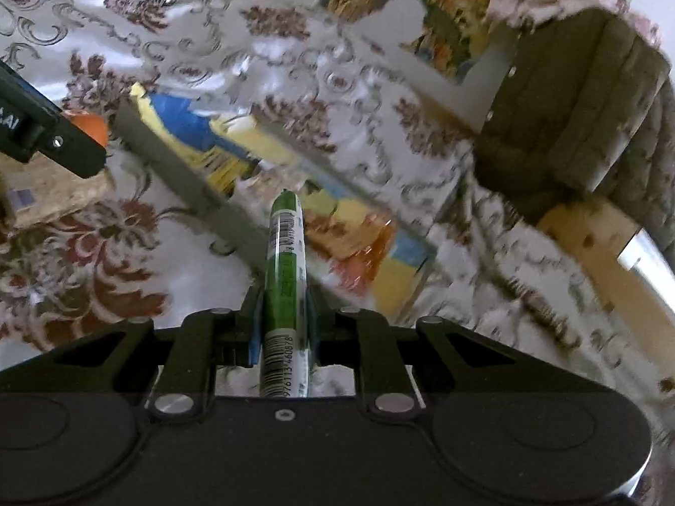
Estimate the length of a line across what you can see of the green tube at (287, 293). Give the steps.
Actual span ≈ 1.4 cm
Opposite edges: (264, 293), (304, 294)
Span in pixels = sqrt((304 - 264)^2 + (294 - 293)^2) = 40 px
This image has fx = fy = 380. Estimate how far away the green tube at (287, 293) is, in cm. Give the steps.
Depth = focal length * actual span / span in pixels = 380 * 1.4 / 40 = 13.3 cm
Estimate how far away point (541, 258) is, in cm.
49.6
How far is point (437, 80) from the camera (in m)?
1.12
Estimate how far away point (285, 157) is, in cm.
54.4
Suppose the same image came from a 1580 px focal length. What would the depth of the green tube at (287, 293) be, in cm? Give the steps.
Depth = focal length * actual span / span in pixels = 1580 * 1.4 / 40 = 55.3 cm
